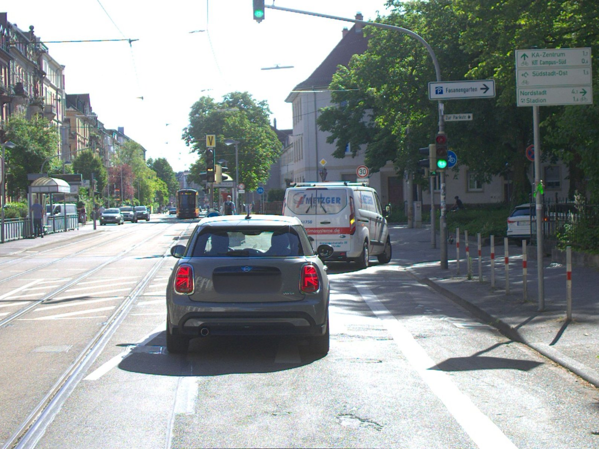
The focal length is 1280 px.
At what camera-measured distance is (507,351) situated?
13.6 meters

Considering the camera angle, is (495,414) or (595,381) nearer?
(495,414)

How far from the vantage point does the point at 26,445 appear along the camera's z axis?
317 inches

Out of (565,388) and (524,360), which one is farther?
(524,360)

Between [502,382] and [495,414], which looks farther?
[502,382]

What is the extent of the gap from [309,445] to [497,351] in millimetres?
5949

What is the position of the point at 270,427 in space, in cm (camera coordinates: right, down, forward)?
(-19, 136, 870)

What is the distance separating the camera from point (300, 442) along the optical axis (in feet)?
26.8

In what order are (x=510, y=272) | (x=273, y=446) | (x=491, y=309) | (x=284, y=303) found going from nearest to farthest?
(x=273, y=446) < (x=284, y=303) < (x=491, y=309) < (x=510, y=272)

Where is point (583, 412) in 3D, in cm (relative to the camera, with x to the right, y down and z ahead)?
(212, 140, 963)

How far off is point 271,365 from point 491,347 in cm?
309

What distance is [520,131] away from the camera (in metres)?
46.8

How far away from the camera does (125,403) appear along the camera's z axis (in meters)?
9.71

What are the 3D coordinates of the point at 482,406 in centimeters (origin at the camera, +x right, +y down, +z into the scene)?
(140, 139, 985)

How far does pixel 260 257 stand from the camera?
12616 millimetres

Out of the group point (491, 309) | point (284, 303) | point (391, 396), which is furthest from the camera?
point (491, 309)

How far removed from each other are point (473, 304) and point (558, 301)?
1.96 meters

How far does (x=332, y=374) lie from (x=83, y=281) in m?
13.6

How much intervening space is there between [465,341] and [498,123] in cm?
3397

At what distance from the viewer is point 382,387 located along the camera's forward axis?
1075 cm

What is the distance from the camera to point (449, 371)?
12.0 m

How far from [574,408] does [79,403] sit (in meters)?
3.74

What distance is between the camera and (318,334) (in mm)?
12602
